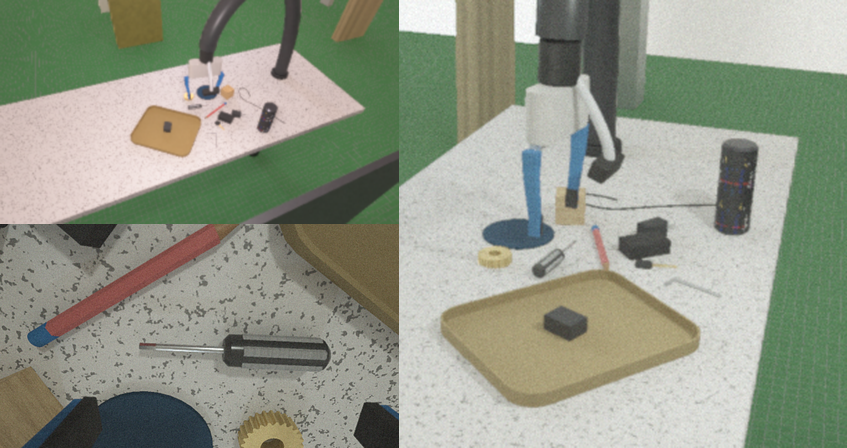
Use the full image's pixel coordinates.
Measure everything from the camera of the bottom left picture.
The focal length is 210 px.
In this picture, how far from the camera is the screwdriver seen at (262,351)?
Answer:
I'd estimate 4.5 inches.
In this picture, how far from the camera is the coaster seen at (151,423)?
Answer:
I'd estimate 6.0 inches.
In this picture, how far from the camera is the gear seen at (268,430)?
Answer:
I'd estimate 5.7 inches.
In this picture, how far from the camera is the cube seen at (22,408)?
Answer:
I'd estimate 4.9 inches.
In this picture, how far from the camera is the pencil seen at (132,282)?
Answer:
I'd estimate 4.4 inches.
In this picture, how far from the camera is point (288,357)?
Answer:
I'd estimate 4.6 inches.
